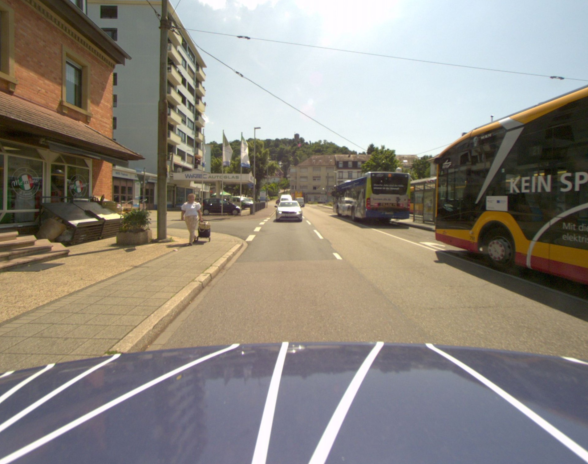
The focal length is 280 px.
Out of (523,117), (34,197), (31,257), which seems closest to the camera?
(523,117)

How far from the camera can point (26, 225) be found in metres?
8.37

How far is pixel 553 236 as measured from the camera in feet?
15.4

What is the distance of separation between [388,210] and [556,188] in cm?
1164

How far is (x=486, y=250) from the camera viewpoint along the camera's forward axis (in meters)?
6.49

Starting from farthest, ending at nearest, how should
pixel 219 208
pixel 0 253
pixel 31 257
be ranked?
pixel 219 208, pixel 31 257, pixel 0 253

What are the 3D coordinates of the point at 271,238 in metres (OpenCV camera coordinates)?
(-1.01, 0.26, 12.12)

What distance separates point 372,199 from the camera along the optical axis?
1603cm

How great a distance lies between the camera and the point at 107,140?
36.9ft

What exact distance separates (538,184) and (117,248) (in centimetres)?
1027

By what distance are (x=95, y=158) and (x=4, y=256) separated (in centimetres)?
424

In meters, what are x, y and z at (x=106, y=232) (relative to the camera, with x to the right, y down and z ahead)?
(-6.50, 0.00, 9.52)

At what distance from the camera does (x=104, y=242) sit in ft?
31.6

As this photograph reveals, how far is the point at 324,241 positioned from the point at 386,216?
22.4ft

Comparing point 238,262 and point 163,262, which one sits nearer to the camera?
point 163,262

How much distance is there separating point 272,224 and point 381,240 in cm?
801

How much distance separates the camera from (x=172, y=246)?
914 centimetres

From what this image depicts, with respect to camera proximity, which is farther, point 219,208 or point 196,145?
point 196,145

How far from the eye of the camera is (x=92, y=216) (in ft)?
30.5

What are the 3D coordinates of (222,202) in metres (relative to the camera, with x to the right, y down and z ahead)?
(-6.24, -2.64, 24.04)

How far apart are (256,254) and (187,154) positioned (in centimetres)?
3579

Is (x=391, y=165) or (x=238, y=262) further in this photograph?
(x=391, y=165)

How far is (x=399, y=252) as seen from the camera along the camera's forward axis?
28.6 ft
